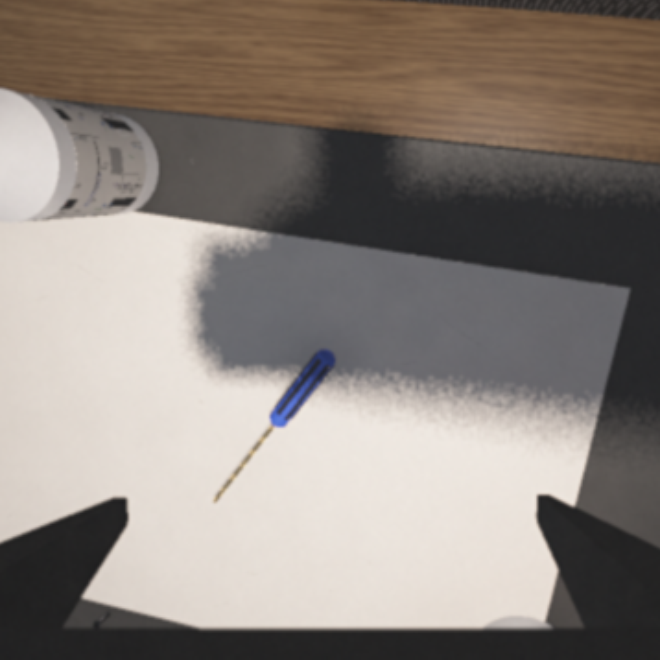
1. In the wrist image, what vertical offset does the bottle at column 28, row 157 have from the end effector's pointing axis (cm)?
It's 10.4 cm up.
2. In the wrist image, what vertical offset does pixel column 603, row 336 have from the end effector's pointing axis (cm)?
It's 1.5 cm up.
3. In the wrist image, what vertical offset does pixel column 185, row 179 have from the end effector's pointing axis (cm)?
It's 10.7 cm up.
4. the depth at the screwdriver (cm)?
It's roughly 36.5 cm from the lens.
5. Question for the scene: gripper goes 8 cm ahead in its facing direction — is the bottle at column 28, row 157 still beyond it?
yes
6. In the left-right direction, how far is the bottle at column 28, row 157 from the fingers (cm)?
Maybe 14.2 cm left.
